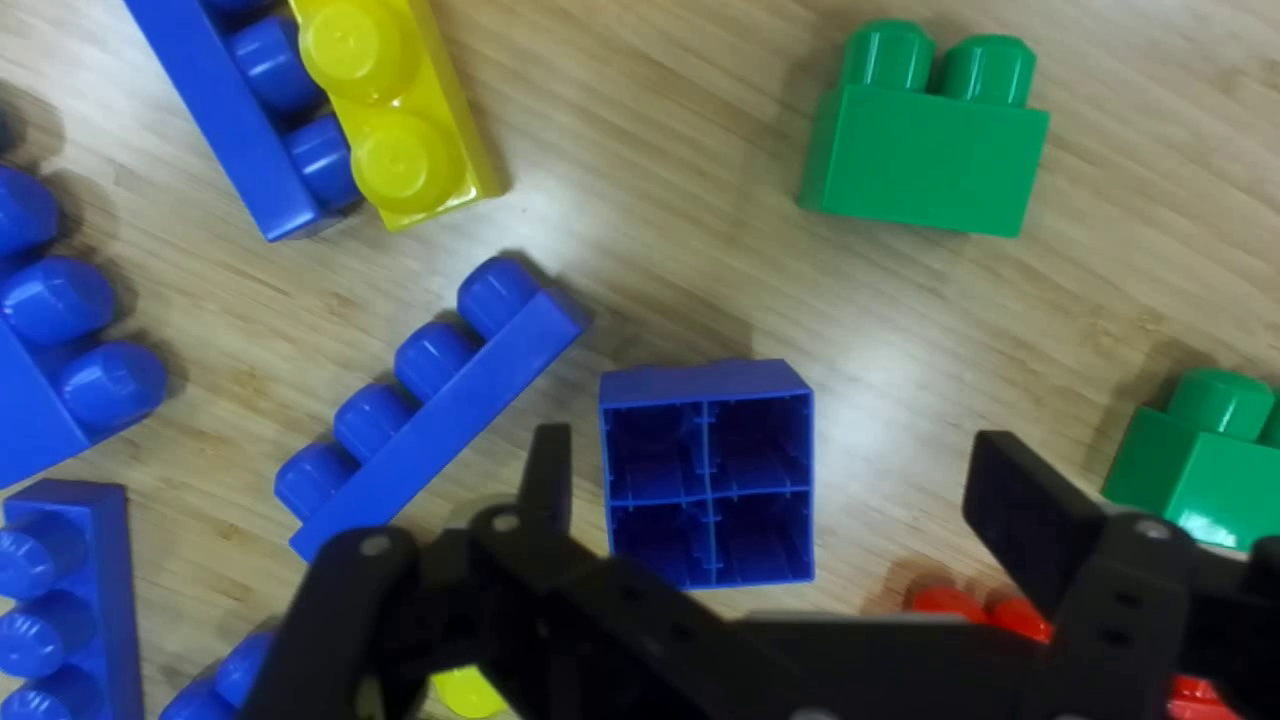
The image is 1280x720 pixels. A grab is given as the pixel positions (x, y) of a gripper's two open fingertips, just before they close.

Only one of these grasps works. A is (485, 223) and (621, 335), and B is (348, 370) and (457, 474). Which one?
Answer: B

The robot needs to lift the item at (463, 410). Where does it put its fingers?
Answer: [[365, 341], [488, 456]]

